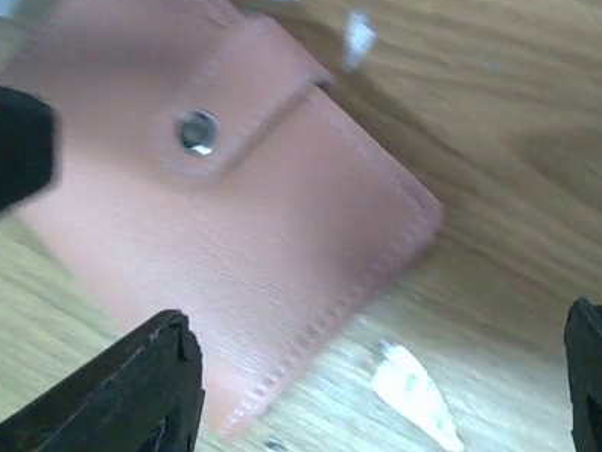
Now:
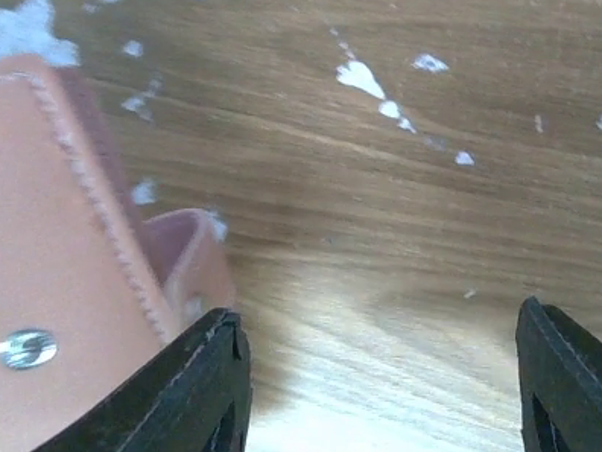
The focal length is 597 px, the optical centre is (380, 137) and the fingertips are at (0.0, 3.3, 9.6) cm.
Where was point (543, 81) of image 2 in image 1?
out of view
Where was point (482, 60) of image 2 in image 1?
out of view
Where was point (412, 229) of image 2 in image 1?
[590, 62]
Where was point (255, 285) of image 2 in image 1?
[398, 101]
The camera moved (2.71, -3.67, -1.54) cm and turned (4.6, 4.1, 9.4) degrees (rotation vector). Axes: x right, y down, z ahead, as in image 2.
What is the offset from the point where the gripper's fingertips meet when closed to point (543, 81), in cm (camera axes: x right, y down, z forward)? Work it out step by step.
Same point in image 1: out of view, so can't triangulate
Depth ≈ 15.3 cm
Right of the camera = (x - centre x) * depth / focal length = (543 - 380) * 15.3 / 597 = 4.2 cm
Down from the camera = (y - centre y) * depth / focal length = (81 - 137) * 15.3 / 597 = -1.4 cm
Offset = (right, down, depth) - fingertips = (4.2, -1.4, 15.3) - (0.0, 3.3, 9.6) = (4.2, -4.7, 5.7) cm
Between the fingers? no
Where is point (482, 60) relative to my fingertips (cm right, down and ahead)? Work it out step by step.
Same point in image 1: out of view, so can't triangulate
Depth ≈ 15.6 cm
Right of the camera = (x - centre x) * depth / focal length = (482 - 380) * 15.6 / 597 = 2.7 cm
Down from the camera = (y - centre y) * depth / focal length = (60 - 137) * 15.6 / 597 = -2.0 cm
Offset = (right, down, depth) - fingertips = (2.7, -2.0, 15.6) - (0.0, 3.3, 9.6) = (2.7, -5.3, 6.0) cm
Between the fingers? no
